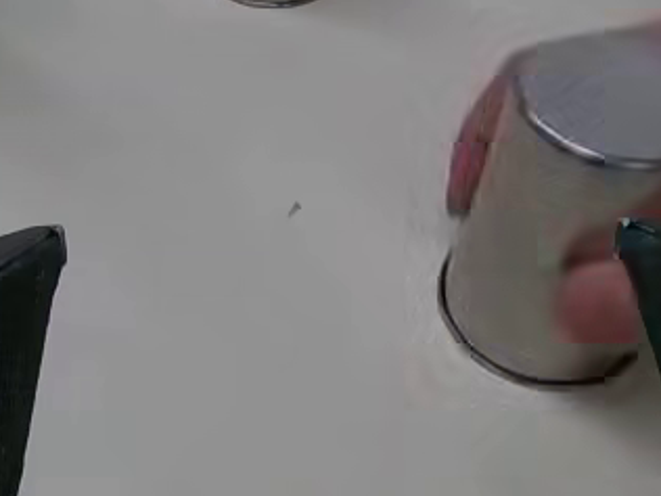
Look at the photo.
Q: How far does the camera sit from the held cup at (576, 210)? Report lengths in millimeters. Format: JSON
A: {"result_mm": 188}
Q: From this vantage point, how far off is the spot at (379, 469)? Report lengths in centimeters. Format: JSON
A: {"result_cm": 21.2}
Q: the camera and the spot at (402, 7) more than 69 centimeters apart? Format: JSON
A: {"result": false}
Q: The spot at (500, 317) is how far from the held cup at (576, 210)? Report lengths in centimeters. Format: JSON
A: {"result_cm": 4.4}
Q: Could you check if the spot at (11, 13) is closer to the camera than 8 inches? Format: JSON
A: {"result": false}
